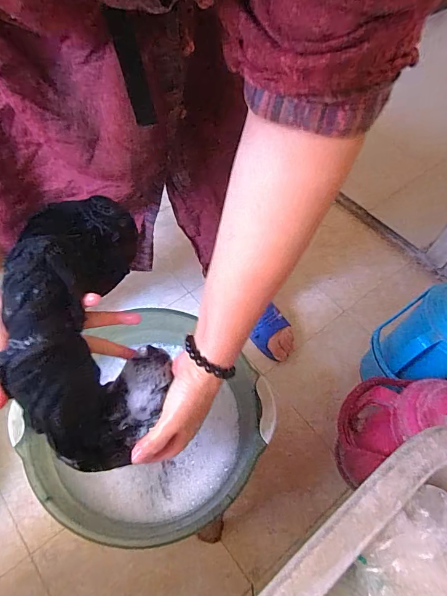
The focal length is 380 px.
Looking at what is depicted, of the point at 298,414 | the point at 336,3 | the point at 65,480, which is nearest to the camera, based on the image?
the point at 336,3

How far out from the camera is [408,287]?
1078mm

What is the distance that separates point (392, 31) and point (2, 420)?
37.43 inches

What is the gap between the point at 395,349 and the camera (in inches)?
29.84

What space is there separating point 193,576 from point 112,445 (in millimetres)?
503

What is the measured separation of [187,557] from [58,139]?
29.66 inches

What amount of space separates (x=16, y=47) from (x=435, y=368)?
31.05 inches

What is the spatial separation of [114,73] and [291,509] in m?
0.81

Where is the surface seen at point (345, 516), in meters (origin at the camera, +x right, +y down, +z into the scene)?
(0.108, 0.195, 0.335)

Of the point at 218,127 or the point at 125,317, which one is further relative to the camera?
the point at 218,127

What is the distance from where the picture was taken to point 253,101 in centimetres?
27.1

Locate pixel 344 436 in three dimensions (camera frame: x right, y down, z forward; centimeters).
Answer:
(22.2, 25.8, 70.4)

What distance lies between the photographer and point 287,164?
286mm

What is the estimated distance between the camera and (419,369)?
0.73 metres

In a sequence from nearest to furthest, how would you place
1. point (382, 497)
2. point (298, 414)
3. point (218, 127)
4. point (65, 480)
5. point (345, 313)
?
point (382, 497), point (65, 480), point (218, 127), point (298, 414), point (345, 313)

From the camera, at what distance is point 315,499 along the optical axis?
0.78m

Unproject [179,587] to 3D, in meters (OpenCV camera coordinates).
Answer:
(-0.083, 0.541, 0.686)

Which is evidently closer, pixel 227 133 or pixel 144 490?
pixel 144 490

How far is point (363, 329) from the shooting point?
1010mm

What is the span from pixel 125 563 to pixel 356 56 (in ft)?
2.77

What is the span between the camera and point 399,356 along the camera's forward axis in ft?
2.40

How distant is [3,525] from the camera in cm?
71.8

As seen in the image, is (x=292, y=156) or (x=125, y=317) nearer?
(x=292, y=156)
